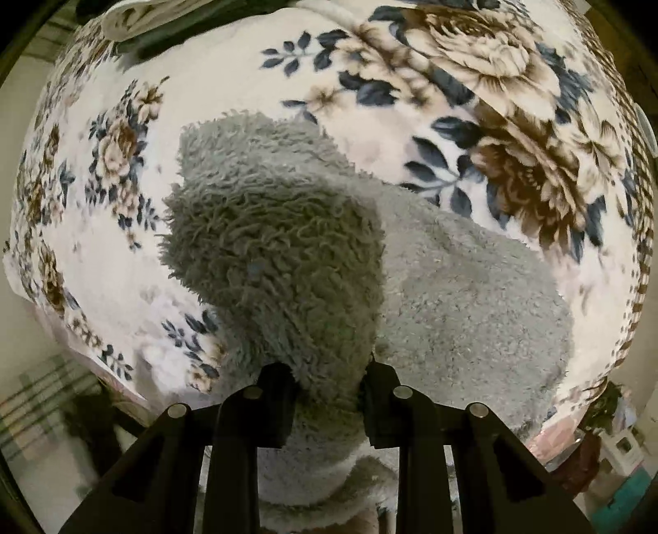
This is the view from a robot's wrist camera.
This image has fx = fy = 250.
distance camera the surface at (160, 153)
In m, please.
0.229 metres
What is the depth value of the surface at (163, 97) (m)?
0.212 metres
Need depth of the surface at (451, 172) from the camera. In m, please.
0.189 metres
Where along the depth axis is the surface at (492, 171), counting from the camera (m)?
0.180 metres
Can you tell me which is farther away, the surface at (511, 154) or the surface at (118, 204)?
the surface at (118, 204)
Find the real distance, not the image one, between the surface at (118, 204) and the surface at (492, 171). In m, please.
0.454 metres
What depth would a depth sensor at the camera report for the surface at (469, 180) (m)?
0.187 metres
